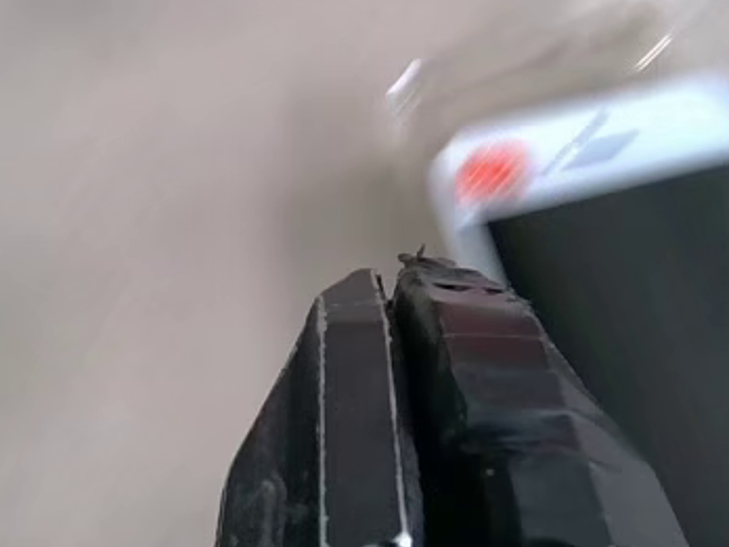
which nearer pixel (384, 177) vs pixel (593, 449): pixel (593, 449)
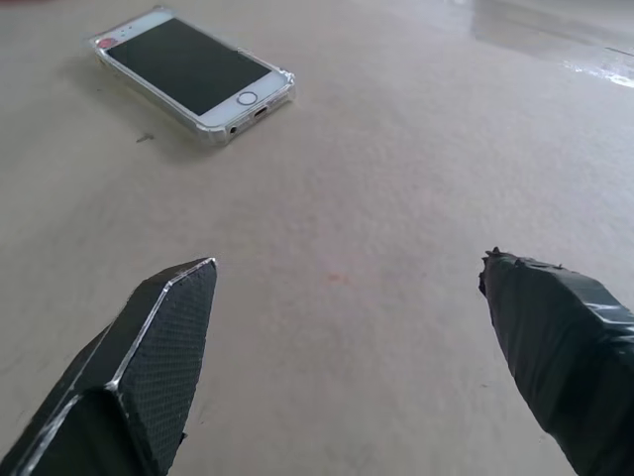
which nearer pixel (130, 440) vs pixel (185, 180): pixel (130, 440)
